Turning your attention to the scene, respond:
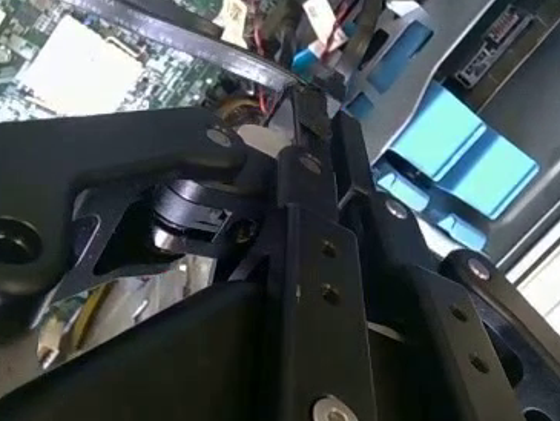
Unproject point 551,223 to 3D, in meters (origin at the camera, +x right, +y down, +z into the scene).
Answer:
(0.097, 0.005, 0.216)

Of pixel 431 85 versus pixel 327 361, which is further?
pixel 431 85

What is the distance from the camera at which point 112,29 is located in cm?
29.2

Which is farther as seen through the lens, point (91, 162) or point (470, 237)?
point (470, 237)

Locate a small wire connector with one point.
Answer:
[316, 65]

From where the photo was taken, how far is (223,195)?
0.105 meters

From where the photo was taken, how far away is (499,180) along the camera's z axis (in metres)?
0.213

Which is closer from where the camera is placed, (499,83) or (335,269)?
(335,269)

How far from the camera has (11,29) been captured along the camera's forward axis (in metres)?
0.285

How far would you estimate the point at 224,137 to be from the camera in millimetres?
112

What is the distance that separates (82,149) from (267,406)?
0.046 meters

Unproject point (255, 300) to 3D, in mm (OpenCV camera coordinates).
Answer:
(-3, 13, 88)

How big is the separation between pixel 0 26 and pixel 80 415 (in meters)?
0.271

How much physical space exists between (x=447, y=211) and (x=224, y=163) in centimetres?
13.4

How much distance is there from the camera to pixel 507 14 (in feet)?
0.622

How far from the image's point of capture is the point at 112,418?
6.3cm

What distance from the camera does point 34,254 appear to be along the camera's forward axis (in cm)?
7.0
